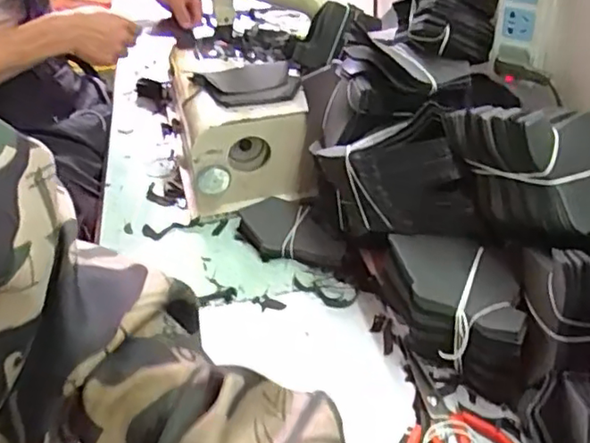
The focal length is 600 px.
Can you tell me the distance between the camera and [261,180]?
2.805 ft

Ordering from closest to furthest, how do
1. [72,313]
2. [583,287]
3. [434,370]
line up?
[72,313] < [583,287] < [434,370]

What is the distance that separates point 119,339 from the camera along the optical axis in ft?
1.02

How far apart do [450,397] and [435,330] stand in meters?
0.07

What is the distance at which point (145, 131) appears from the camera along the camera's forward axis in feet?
3.44

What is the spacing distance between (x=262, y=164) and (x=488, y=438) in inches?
17.81

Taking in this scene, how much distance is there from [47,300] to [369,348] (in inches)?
16.34

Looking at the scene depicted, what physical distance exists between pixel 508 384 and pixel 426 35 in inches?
15.20

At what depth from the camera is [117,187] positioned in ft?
3.09

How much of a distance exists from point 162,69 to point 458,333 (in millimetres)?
903

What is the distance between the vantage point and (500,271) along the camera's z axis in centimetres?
58.4

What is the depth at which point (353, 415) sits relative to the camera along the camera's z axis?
23.62 inches

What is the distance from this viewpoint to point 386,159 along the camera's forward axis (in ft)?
1.97

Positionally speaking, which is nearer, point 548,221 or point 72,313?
point 72,313

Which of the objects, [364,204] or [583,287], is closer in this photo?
[583,287]

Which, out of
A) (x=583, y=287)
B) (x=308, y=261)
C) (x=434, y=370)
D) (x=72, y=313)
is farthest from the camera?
(x=308, y=261)

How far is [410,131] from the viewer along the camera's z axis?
602 mm

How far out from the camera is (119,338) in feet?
1.02

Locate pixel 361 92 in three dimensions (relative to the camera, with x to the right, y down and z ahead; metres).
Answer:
(0.077, -0.147, 0.665)

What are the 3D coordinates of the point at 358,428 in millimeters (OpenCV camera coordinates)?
(62, 194, 590)

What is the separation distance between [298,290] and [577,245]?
0.34 m

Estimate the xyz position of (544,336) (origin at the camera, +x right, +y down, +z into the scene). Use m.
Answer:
(0.217, 0.099, 0.520)
